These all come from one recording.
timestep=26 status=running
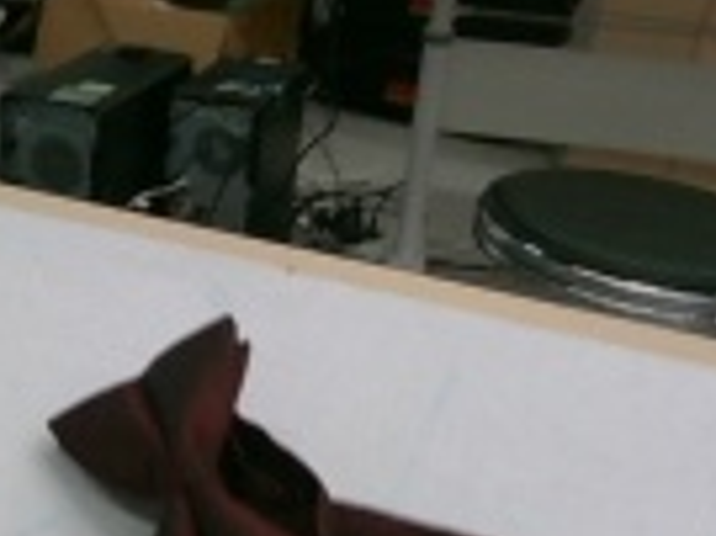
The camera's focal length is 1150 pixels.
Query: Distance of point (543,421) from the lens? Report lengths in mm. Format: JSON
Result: {"result_mm": 353}
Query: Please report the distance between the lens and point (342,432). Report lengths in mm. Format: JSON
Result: {"result_mm": 330}
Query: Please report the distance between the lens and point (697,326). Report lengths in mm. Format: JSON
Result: {"result_mm": 1125}
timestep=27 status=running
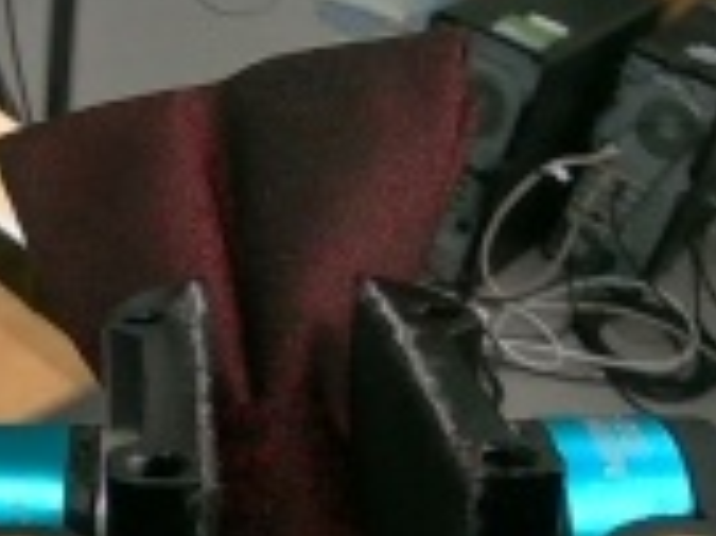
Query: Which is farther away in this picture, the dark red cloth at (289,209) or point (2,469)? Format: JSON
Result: {"result": "dark red cloth at (289,209)"}
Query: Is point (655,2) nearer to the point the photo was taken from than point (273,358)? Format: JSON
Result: {"result": false}
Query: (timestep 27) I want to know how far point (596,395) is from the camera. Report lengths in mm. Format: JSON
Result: {"result_mm": 1557}
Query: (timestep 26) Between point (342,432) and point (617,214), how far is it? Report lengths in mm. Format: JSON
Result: {"result_mm": 954}
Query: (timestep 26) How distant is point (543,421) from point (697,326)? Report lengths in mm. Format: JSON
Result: {"result_mm": 813}
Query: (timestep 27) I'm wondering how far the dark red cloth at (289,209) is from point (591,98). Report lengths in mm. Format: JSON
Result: {"result_mm": 1573}
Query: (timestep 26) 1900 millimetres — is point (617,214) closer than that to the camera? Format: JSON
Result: {"result": true}
